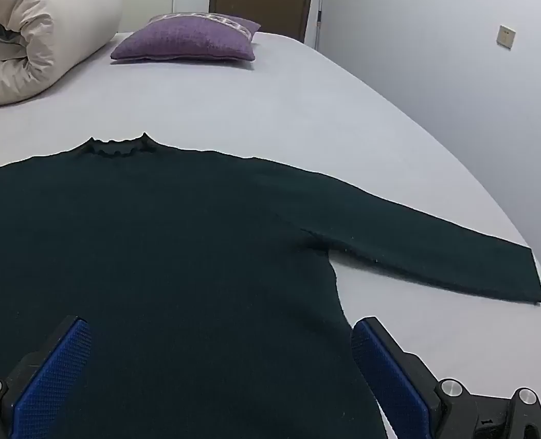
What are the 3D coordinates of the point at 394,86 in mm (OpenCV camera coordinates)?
(791, -823, 1763)

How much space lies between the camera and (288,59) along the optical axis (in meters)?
1.035

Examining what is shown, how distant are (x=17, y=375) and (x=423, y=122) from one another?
186.9 cm

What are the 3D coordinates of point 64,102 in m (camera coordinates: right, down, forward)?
(-0.447, -0.271, 0.568)

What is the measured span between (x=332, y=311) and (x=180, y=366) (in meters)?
0.152

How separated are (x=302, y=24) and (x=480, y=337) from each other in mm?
3091

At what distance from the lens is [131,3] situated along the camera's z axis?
186.8cm

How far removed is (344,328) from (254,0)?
299.1cm

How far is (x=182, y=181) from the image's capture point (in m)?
0.407

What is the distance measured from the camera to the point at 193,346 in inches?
9.63

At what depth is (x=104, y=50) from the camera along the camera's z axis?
0.932 meters

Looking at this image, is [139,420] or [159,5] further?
[159,5]

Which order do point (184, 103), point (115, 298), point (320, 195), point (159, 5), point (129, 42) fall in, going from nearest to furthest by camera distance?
point (115, 298), point (320, 195), point (184, 103), point (129, 42), point (159, 5)

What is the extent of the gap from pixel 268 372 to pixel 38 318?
0.693ft

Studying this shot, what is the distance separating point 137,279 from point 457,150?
1.565 metres

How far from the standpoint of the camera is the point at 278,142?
0.544 metres

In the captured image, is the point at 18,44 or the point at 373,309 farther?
the point at 18,44

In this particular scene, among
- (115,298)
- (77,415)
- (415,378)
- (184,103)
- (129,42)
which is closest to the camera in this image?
(415,378)

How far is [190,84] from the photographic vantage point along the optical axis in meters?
0.709

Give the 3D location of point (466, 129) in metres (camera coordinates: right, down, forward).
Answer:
(0.953, -0.432, 1.276)

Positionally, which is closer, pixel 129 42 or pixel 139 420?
pixel 139 420

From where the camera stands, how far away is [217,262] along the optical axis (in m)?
0.316

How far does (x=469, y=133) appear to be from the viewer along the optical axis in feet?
4.151
